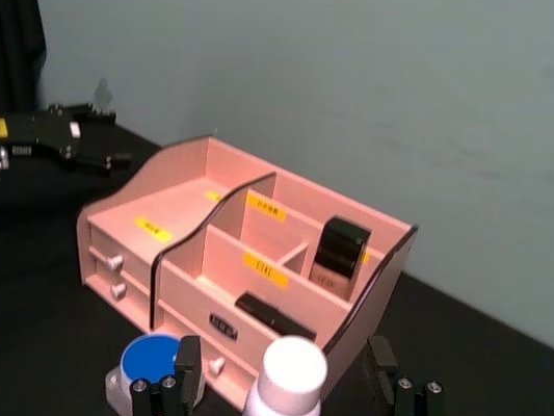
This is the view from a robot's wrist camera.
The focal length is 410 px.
distance from camera to the spot at pixel (226, 198):
407 millimeters
farther object (the spot at pixel (465, 248) | the spot at pixel (70, 314)):
The spot at pixel (465, 248)
est. distance the spot at pixel (78, 259) to the spot at pixel (226, 198):
173 millimeters
the spot at pixel (311, 167) or the spot at pixel (253, 282) in front:
The spot at pixel (253, 282)
line length the spot at pixel (116, 304) to the spot at pixel (253, 282):
152 millimeters
